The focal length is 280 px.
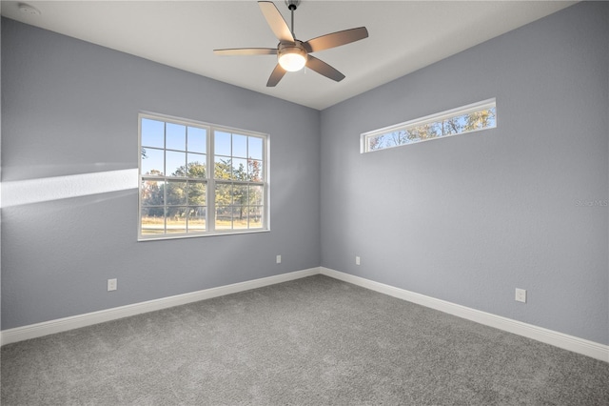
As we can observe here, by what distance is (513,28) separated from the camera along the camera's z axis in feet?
8.86

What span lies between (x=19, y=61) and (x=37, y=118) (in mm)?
508

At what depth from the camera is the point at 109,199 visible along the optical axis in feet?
9.95

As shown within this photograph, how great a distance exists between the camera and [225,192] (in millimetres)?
4023

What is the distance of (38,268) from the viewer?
267 cm

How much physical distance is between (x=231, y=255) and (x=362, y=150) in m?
2.47

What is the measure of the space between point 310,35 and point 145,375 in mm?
3236

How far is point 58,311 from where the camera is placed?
9.02 feet

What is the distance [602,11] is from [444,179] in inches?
70.4

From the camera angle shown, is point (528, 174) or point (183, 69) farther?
point (183, 69)

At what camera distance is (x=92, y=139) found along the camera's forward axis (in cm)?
293

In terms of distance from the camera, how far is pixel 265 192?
14.5 ft

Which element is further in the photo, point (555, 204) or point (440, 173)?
point (440, 173)

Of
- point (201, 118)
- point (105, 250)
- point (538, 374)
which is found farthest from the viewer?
point (201, 118)

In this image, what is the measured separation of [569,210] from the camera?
2.43 meters

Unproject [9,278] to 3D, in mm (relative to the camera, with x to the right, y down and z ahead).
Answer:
(-2655, 682, 2545)

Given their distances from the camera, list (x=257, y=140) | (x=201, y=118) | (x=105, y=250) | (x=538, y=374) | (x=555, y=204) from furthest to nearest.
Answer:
(x=257, y=140) → (x=201, y=118) → (x=105, y=250) → (x=555, y=204) → (x=538, y=374)

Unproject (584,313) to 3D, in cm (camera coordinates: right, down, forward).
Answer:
(233, 91, 234)

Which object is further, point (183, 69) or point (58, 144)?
point (183, 69)

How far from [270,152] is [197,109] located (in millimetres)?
1206

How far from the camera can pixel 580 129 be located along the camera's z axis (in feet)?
7.75

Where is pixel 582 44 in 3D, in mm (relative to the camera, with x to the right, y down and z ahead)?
(2318, -1320, 2352)

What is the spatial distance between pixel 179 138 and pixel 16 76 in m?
1.49
